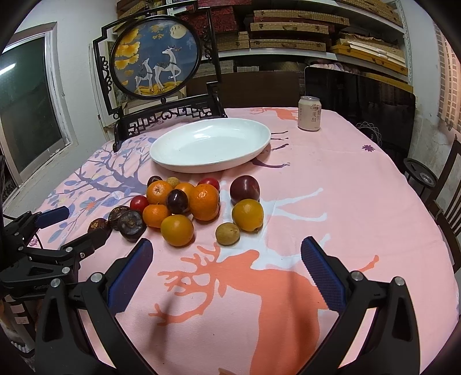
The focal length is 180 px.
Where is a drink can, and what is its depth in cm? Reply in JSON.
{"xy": [309, 107], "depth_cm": 38.9}
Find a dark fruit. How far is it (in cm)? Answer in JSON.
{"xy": [176, 199], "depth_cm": 19.6}
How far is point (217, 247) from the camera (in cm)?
18.7
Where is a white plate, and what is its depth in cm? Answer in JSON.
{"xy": [213, 145], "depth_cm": 38.9}
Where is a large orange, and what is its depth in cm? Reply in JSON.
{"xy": [204, 201], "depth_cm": 20.3}
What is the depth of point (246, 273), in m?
0.158
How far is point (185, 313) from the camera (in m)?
0.127
